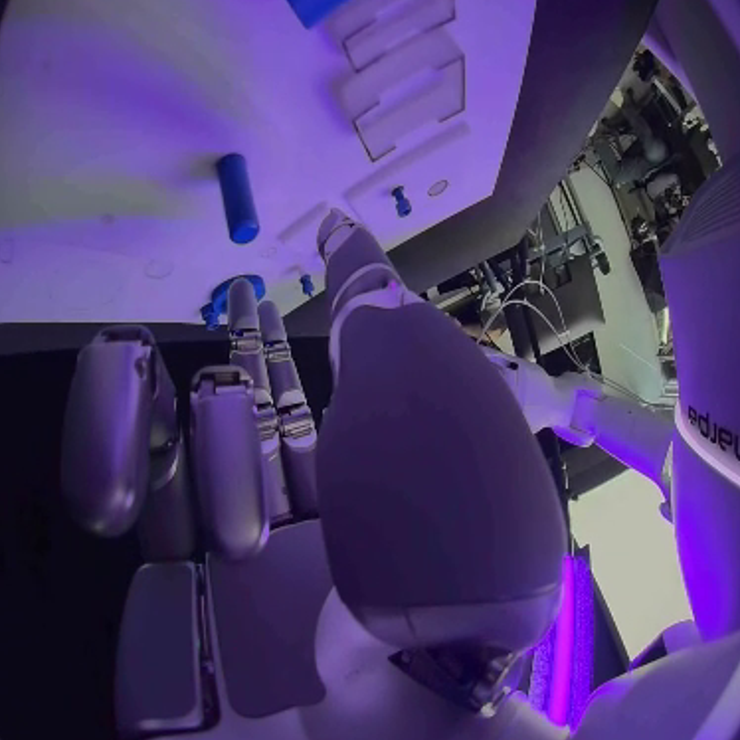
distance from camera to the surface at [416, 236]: 35.2 cm
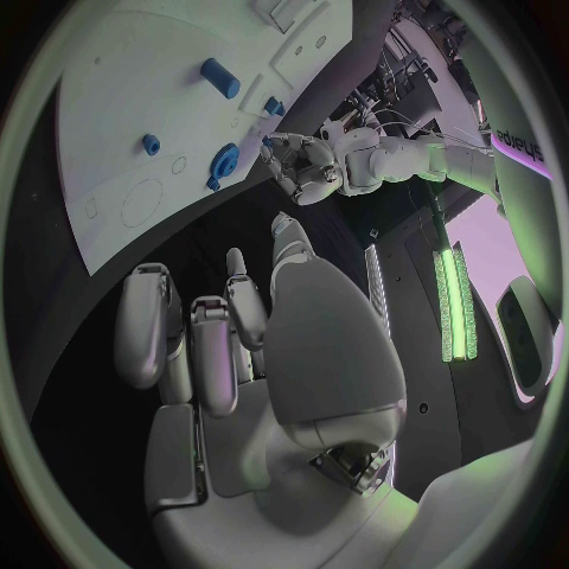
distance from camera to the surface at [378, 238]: 290.0 cm
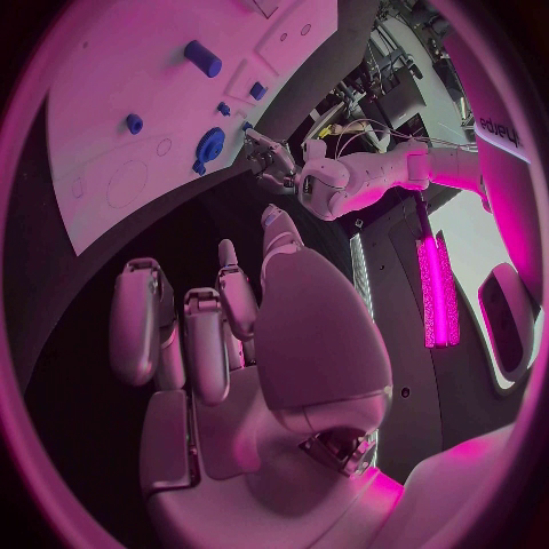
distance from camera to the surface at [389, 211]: 245.2 cm
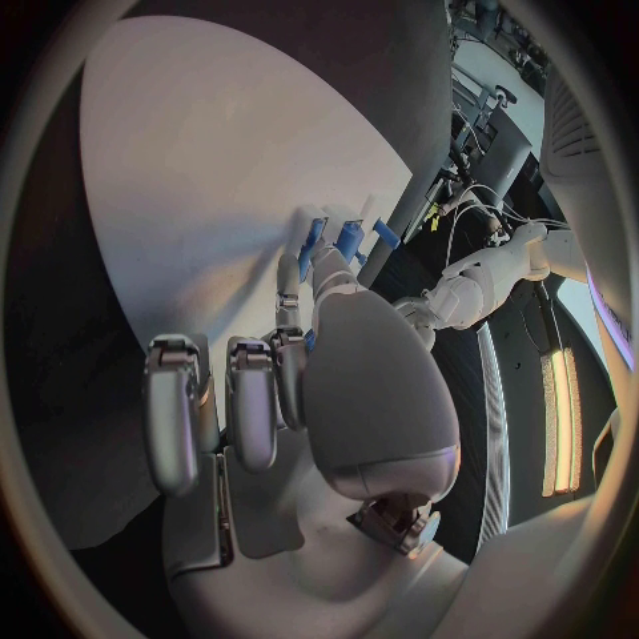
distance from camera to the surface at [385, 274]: 174.8 cm
